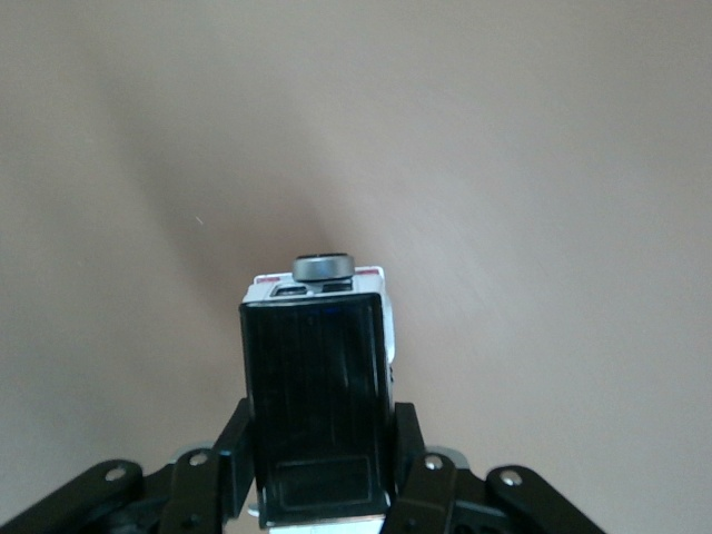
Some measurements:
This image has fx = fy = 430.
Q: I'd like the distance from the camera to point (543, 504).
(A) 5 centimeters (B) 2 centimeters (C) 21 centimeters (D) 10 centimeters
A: D
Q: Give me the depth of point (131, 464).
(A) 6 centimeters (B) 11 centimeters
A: B
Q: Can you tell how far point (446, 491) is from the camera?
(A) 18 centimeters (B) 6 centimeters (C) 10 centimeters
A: C
